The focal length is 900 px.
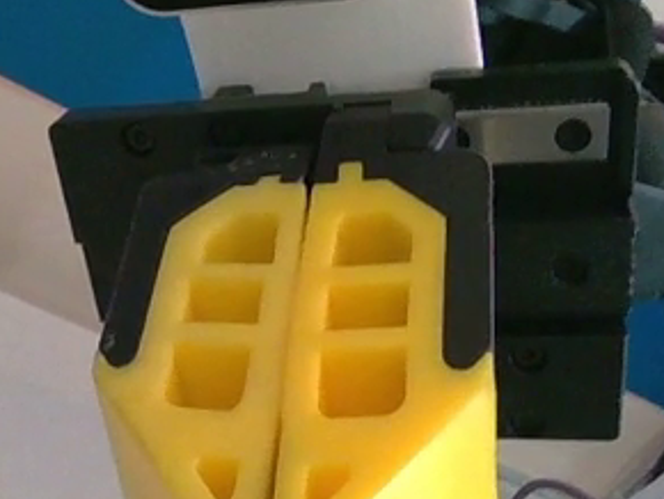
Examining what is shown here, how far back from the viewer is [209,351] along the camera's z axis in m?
0.116

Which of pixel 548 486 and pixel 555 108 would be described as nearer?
pixel 555 108

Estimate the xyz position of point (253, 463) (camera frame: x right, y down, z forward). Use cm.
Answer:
(-0.9, 2.5, 10.3)

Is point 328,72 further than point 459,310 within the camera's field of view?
Yes

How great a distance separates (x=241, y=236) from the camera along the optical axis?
0.430 feet

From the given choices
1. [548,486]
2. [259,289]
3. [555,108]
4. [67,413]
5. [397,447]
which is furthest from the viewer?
[548,486]

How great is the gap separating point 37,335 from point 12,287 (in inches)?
4.30

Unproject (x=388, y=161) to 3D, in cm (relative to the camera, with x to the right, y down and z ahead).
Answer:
(0.8, -1.3, 13.5)

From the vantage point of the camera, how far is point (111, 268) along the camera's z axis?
0.168m

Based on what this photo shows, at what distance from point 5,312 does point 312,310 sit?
1.864 feet

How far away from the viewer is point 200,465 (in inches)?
4.11

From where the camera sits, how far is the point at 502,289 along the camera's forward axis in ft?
0.536

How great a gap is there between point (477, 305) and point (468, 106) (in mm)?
55

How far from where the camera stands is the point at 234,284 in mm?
123

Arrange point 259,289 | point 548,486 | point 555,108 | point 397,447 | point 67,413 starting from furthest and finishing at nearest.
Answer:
point 548,486 > point 67,413 > point 555,108 > point 259,289 > point 397,447

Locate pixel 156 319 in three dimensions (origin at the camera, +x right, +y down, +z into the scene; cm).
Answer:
(-2.4, 0.9, 12.0)

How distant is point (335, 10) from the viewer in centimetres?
15.1

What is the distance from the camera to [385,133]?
0.139 meters

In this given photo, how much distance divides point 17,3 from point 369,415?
587 mm

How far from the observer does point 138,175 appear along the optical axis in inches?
6.25

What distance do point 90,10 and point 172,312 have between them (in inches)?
21.96

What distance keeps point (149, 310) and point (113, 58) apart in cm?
56.0

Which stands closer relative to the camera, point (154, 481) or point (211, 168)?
point (154, 481)
